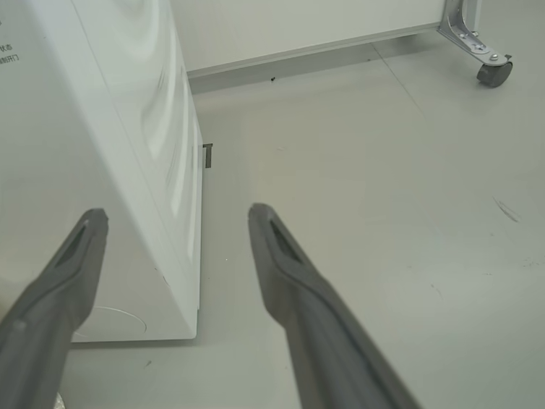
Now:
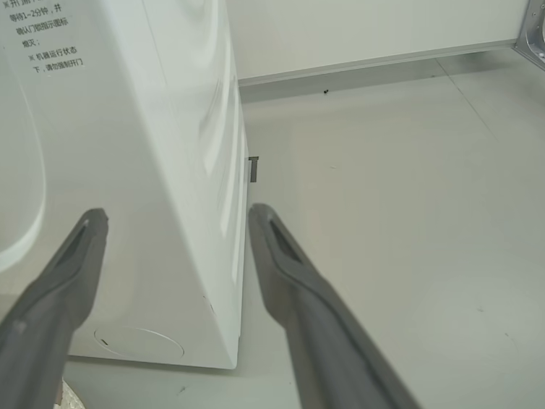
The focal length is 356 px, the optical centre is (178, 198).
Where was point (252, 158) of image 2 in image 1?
[207, 146]
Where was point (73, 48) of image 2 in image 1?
[8, 46]
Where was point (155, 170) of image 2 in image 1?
[96, 153]
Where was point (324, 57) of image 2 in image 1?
[268, 46]
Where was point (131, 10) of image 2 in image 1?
[61, 10]
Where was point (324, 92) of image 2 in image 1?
[272, 79]
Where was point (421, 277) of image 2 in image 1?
[360, 243]
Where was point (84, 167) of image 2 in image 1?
[31, 154]
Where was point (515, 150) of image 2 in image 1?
[441, 123]
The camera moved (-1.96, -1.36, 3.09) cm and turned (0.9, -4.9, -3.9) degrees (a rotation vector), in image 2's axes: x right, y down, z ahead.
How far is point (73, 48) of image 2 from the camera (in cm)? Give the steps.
In image 1: (8, 46)
Lens distortion: small
With the camera's turn undone = (8, 46) rotated by (-0.9, 4.9, 3.9) degrees = (55, 48)
Disparity in x = 55 - 73 = -18 px
Pixels from centre = 55 - 178 = -123 px
Depth = (focal length * move right - pixels from centre * move ahead) / disparity = (356 * (-1.96) - (-123) * 3.09) / (-18) = (-697.76 - (-380.07)) / (-18) = -317.69 / (-18) = 17.6 cm
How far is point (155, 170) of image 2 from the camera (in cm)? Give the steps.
In image 1: (96, 153)
Lens distortion: small
With the camera's turn undone = (96, 153) rotated by (-0.9, 4.9, 3.9) degrees = (131, 155)
Disparity in x = 131 - 155 = -24 px
Pixels from centre = 131 - 178 = -47 px
Depth = (focal length * move right - pixels from centre * move ahead) / disparity = (356 * (-1.96) - (-47) * 3.09) / (-24) = (-697.76 - (-145.23)) / (-24) = -552.53 / (-24) = 23.0 cm
